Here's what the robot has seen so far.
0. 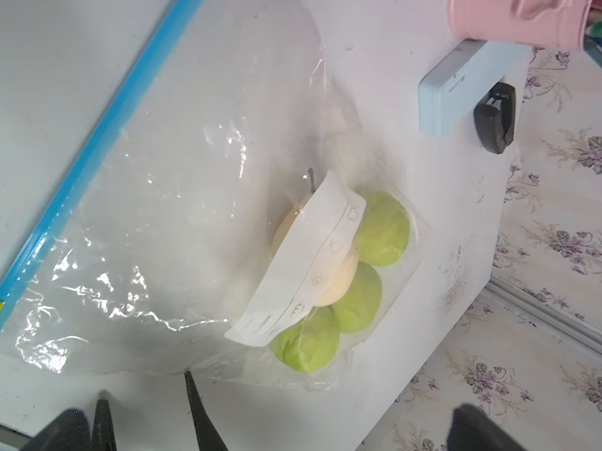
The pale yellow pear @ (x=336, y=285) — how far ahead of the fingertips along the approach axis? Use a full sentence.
The along-axis distance from the fingertips to the pale yellow pear @ (x=336, y=285) works out to 18.4 cm.
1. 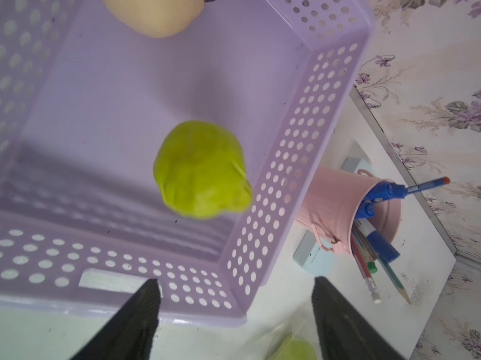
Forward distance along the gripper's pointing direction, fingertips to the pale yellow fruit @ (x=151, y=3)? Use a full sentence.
Looking down the gripper's axis, the fingertips are behind the pale yellow fruit @ (x=151, y=3) by 13.4 cm.
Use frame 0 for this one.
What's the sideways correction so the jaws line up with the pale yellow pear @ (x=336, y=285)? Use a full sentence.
Seen from the wrist camera, the pale yellow pear @ (x=336, y=285) is offset from the fingertips by 5.5 cm to the right.
